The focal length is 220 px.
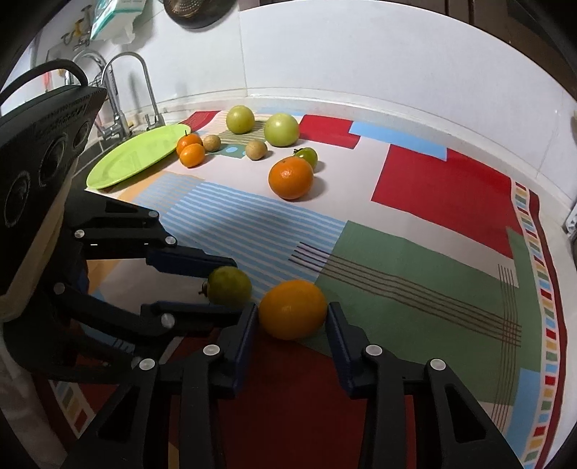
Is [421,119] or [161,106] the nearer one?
[421,119]

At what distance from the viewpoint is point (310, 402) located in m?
0.098

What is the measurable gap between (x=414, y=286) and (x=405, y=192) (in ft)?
0.378

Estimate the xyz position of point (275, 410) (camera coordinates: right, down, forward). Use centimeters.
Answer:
(-0.9, 8.7, 9.6)

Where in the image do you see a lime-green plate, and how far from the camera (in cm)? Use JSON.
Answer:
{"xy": [133, 155], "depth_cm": 32.2}

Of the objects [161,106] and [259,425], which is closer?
[259,425]

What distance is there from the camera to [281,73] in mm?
315

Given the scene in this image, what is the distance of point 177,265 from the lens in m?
0.123

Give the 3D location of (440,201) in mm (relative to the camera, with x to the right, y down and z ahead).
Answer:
(160, -50, 197)

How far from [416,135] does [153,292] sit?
0.392m

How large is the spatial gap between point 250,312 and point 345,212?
0.411ft

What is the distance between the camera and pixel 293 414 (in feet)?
0.309

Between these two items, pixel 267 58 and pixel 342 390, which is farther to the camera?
pixel 267 58

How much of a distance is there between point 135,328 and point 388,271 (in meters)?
0.157

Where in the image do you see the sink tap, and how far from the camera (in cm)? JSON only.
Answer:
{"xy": [122, 123], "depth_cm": 48.2}

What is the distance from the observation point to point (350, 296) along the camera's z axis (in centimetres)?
13.9

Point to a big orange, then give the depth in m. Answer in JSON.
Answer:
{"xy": [290, 178], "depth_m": 0.182}

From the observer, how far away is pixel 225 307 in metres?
0.115

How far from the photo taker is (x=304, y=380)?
0.351 feet

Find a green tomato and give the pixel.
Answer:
(307, 156)

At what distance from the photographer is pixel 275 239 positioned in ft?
0.568
